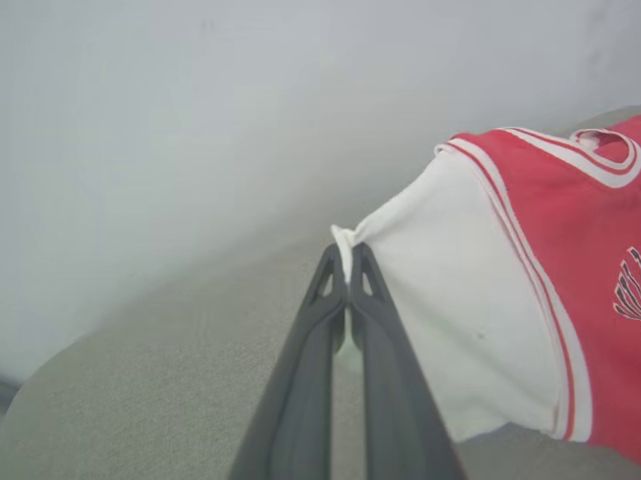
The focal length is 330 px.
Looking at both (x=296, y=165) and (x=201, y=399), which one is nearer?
(x=201, y=399)

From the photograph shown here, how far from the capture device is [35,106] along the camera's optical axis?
0.419 meters

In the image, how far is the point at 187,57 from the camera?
42.6 cm

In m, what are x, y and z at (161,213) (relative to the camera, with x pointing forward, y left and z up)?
(0.557, 0.254, 0.043)

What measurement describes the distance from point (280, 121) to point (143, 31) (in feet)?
0.649

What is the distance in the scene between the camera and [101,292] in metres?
0.628

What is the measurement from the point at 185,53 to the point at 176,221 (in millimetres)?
264

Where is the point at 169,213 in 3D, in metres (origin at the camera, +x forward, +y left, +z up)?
(0.561, 0.244, 0.044)

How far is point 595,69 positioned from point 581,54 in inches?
2.91

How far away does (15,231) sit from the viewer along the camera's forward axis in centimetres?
51.1

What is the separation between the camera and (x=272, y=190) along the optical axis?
23.05 inches

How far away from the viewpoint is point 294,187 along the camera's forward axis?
59.3 cm

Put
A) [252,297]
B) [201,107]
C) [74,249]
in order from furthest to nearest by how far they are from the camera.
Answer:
[74,249]
[201,107]
[252,297]

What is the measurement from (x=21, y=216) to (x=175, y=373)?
36.5cm

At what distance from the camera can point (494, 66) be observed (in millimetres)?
543

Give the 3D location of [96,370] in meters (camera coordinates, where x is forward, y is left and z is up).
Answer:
(0.379, 0.242, -0.141)

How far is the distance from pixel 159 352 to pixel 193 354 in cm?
4.4

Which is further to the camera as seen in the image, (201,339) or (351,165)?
(351,165)

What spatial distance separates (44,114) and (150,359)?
332 millimetres

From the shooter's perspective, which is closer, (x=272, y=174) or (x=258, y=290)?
(x=258, y=290)

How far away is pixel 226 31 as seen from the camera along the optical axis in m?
0.417

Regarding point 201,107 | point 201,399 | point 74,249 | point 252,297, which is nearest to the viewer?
point 201,399

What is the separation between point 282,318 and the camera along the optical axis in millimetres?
355
